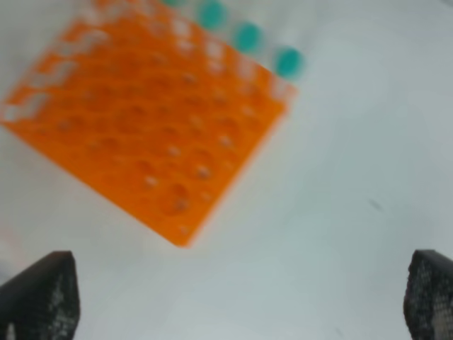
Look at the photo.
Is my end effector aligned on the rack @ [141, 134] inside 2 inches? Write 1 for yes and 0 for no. 0
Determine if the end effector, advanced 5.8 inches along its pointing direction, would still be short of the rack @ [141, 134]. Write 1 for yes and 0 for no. 1
